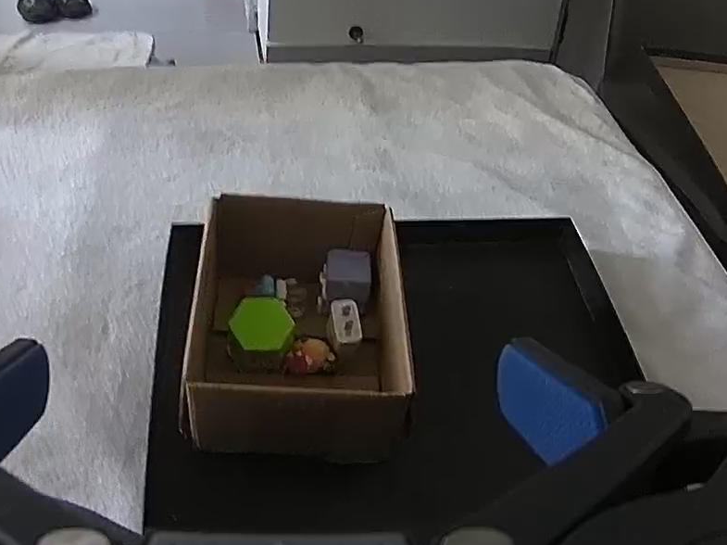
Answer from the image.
grip width for the green hexagonal block: 5 centimeters
camera range to the black tray: 63 centimeters
depth to the brown cardboard box at (349, 412): 43 centimeters
depth reading for the purple-grey cube: 58 centimeters
